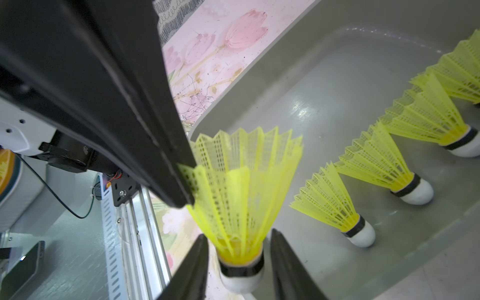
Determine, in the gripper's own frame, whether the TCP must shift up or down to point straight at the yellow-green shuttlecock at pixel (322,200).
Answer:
To aim directly at the yellow-green shuttlecock at pixel (322,200), the end effector must shift, in its own frame, down.
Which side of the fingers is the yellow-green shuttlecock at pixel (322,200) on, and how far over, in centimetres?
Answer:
Roughly 8 centimetres right for the yellow-green shuttlecock at pixel (322,200).
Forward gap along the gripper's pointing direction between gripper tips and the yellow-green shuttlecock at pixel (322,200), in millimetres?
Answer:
About 66 millimetres, forward only.
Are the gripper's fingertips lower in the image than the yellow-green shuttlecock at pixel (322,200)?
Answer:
Yes.
